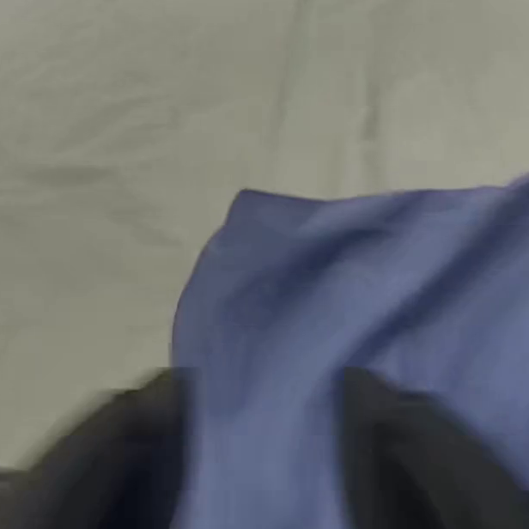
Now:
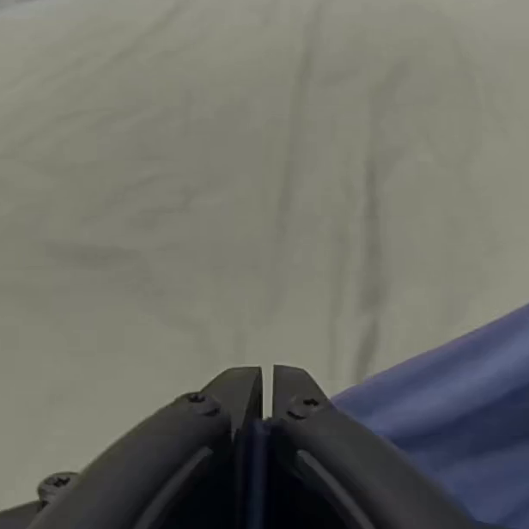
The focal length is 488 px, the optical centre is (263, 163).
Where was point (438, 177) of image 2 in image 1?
[442, 94]
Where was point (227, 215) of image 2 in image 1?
[211, 133]
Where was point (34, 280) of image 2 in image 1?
[6, 204]
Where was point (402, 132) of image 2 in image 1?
[403, 53]
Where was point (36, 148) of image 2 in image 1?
[22, 82]
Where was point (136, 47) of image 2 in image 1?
out of view
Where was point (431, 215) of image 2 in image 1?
[434, 130]
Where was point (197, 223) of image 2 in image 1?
[180, 141]
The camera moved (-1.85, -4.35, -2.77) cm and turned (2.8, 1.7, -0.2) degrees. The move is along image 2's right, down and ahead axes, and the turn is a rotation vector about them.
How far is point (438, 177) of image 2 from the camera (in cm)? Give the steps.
Same point in image 1: (442, 94)
Lens distortion: too large to triangulate
Depth by eye ≈ 36.7 cm
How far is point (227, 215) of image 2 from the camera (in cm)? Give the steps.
Same point in image 1: (211, 133)
Lens distortion: small
Without the rotation = (211, 133) rotated by (-2.8, -1.7, 0.2) degrees = (196, 157)
Disparity in y = 157 − 215 = -58 px
Pixels from centre = 157 − 163 = -6 px
Depth = (focal length × move down − pixels from centre × move ahead) / disparity = (488 × (-4.35) − (-6) × (-2.77)) / (-58) = (-2122.8 − 16.62) / (-58) = -2139.42 / (-58) = 36.9 cm
